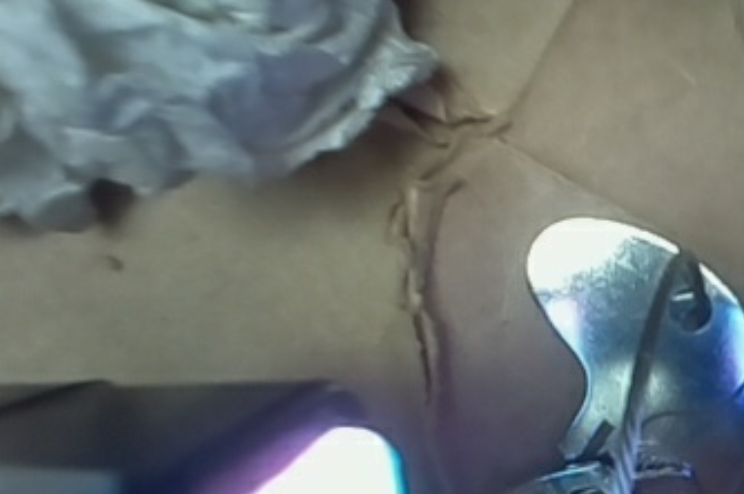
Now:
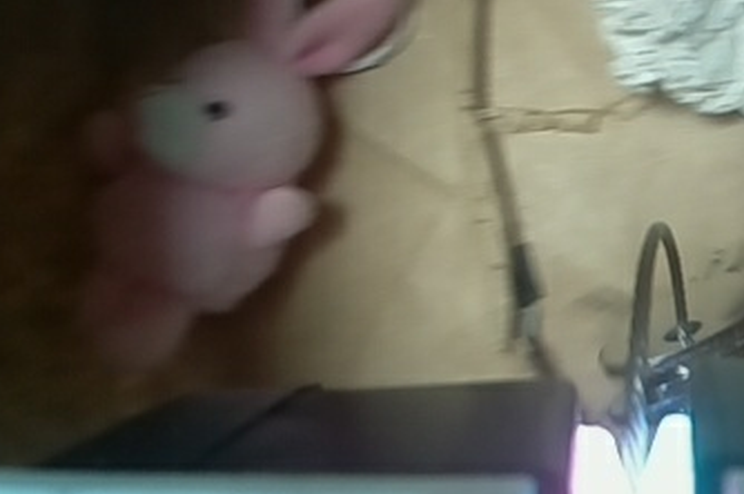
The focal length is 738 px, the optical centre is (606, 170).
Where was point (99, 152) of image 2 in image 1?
out of view
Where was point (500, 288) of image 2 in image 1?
out of view
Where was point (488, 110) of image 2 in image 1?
out of view
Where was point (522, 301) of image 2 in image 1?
out of view
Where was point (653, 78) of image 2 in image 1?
out of view
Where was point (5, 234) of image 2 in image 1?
out of view
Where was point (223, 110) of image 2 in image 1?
out of view
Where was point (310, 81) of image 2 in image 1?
out of view
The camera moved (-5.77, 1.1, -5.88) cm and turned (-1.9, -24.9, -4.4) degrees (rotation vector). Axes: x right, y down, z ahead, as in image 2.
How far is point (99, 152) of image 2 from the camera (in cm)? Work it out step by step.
Same point in image 1: out of view, so can't triangulate
Depth by eye ≈ 16.4 cm
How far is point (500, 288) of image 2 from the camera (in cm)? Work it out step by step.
Same point in image 1: out of view, so can't triangulate
Depth by eye ≈ 17.6 cm
